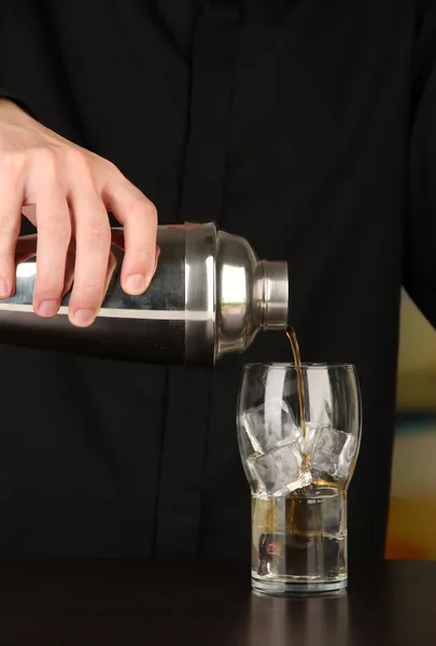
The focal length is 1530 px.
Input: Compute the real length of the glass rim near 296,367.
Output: Looks like 0.066 m.
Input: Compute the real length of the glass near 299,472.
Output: Looks like 0.137 m.
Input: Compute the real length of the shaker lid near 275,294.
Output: Looks like 0.039 m.
